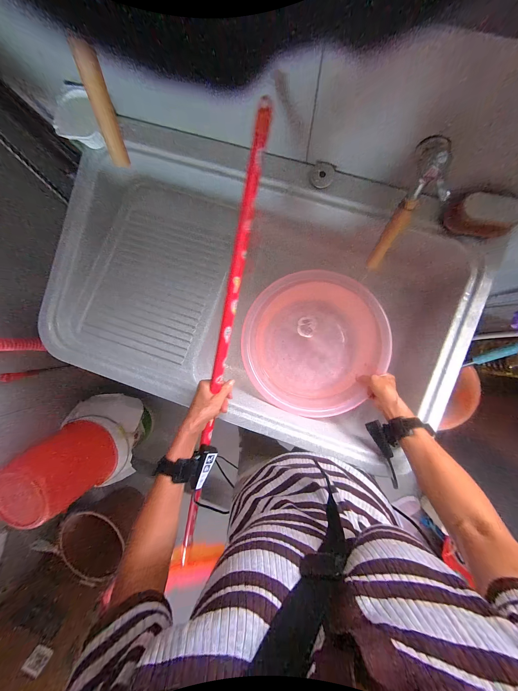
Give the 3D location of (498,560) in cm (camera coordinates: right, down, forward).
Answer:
(24.9, 22.4, 22.6)

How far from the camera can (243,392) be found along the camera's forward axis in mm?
566

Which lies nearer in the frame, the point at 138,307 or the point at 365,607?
the point at 365,607

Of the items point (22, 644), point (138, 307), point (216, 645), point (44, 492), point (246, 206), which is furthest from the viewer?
point (22, 644)

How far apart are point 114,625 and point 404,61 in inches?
30.58

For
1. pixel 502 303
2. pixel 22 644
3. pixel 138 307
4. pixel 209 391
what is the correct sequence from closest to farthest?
pixel 209 391 < pixel 138 307 < pixel 502 303 < pixel 22 644

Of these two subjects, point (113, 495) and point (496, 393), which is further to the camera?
point (113, 495)

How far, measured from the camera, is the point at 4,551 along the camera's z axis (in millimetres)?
902

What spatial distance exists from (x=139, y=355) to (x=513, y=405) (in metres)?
1.526

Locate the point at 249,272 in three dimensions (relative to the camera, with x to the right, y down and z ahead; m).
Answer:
(-0.027, -0.206, 0.619)

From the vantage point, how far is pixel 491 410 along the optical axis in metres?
1.067

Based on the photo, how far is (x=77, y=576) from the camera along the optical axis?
3.441ft

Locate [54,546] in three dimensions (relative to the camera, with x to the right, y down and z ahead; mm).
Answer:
(-914, 900, 976)

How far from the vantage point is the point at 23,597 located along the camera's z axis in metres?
0.951

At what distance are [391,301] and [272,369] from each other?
0.369m

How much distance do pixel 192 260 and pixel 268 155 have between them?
11.28 inches

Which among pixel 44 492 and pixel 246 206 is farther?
pixel 44 492

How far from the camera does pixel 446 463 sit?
0.338 meters

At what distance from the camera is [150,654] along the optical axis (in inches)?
5.75

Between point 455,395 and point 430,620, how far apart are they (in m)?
1.022

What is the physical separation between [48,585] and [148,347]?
1.421 meters

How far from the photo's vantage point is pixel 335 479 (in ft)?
1.203

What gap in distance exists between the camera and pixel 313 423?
1.676 feet
